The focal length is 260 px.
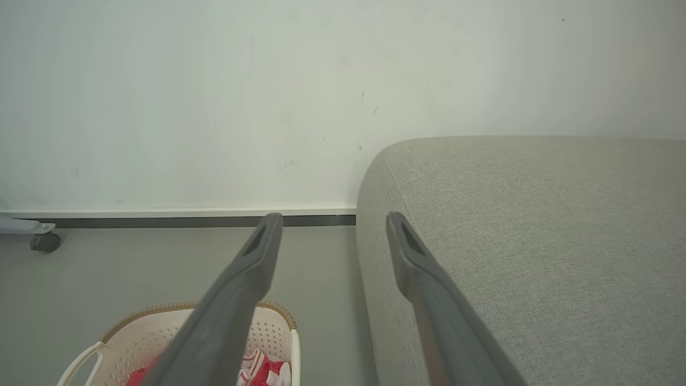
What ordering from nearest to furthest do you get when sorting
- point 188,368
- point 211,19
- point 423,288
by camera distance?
point 188,368 < point 423,288 < point 211,19

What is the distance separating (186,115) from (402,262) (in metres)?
0.68

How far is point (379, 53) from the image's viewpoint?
1.769 ft

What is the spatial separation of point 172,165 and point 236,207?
0.19 m

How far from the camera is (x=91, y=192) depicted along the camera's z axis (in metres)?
0.69

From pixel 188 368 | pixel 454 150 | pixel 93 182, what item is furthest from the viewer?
pixel 93 182

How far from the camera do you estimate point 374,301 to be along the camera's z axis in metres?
0.39

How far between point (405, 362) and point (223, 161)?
0.61 metres

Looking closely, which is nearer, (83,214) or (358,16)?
(358,16)

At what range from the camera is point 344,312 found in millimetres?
576

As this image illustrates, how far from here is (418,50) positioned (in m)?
0.54

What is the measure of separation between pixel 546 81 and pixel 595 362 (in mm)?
641

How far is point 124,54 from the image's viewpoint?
1.701ft

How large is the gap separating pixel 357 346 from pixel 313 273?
0.679 feet

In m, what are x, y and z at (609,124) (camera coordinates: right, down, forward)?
(0.686, -0.228, 0.639)

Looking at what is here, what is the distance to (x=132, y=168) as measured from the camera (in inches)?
26.07

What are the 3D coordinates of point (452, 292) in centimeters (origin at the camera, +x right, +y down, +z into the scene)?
(3.0, 2.3, 7.3)

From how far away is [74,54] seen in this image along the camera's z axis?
1.672 ft

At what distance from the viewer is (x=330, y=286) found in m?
0.63

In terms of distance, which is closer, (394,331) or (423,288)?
(423,288)

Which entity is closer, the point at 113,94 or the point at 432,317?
the point at 432,317

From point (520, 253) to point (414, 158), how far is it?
0.749 ft

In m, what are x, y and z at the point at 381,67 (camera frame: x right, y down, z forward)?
(0.080, -0.310, 0.554)
